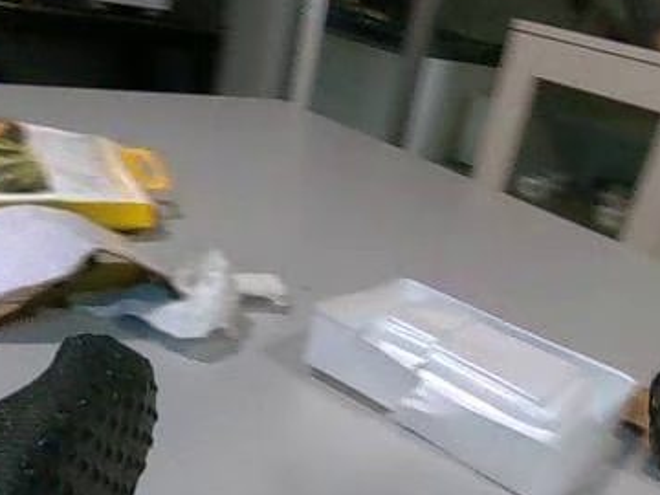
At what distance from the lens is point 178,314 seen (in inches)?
14.52

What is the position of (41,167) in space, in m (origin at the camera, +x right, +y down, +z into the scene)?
(-0.180, -0.049, 0.474)

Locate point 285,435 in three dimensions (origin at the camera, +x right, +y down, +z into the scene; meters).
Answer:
(-0.020, 0.082, 0.316)

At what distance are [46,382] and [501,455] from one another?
25.9cm

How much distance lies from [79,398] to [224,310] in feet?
1.012

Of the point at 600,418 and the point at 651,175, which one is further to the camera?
the point at 651,175

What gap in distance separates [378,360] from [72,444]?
0.895 feet

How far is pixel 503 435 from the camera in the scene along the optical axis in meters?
0.306

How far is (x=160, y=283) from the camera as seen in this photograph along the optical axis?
0.392 meters

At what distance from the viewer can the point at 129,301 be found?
38.5cm

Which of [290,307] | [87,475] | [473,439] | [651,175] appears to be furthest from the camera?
[651,175]

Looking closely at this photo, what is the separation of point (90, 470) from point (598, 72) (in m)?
1.150

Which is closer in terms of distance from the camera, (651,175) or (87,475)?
(87,475)

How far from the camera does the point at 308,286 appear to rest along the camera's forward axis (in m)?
0.473

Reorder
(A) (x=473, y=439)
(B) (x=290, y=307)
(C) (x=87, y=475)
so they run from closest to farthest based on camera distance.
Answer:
(C) (x=87, y=475)
(A) (x=473, y=439)
(B) (x=290, y=307)

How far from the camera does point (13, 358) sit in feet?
1.096

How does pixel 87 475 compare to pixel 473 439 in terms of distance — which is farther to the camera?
pixel 473 439

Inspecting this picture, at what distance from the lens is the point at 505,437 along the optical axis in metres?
0.306

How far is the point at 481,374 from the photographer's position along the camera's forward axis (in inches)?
13.20

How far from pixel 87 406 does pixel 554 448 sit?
25.7cm

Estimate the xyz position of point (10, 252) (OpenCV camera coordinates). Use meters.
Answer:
(-0.156, 0.003, 0.367)

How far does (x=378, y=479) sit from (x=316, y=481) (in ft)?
0.089

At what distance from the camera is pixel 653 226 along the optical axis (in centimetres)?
106.9
